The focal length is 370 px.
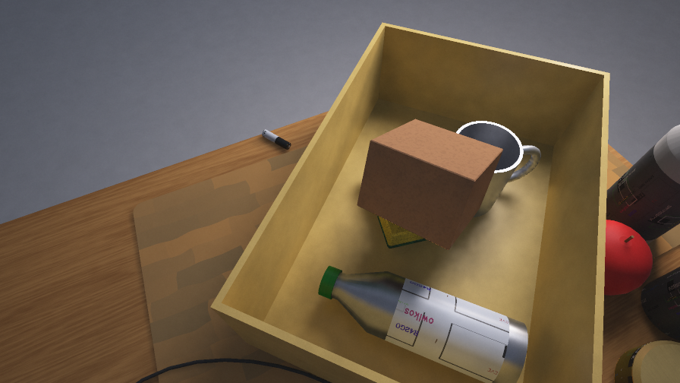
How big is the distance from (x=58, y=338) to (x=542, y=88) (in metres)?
0.59

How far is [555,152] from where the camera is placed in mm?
483

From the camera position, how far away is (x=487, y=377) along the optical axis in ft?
1.02

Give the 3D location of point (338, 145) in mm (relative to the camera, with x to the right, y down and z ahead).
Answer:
(-1, -53, 432)

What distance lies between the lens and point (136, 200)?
1.531ft

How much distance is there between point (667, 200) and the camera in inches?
13.93

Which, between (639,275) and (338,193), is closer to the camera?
(639,275)

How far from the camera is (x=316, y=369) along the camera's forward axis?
315 millimetres

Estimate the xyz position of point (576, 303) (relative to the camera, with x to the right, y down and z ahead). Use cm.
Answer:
(18.6, 8.8, 29.3)

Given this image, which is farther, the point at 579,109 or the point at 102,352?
the point at 579,109

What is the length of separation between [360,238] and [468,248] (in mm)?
121

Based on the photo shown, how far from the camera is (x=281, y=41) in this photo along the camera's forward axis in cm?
203.4

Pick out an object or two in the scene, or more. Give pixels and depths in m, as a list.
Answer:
- bottle [432, 324]: 0.316 m
- box [427, 179]: 0.299 m
- battery [276, 139]: 0.506 m

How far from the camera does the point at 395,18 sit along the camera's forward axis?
2139 millimetres

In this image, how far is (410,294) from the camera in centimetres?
33.0

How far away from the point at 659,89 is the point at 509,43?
72.5 cm

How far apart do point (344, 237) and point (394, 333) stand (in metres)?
0.13

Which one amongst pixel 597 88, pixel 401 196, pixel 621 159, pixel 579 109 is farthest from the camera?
pixel 621 159
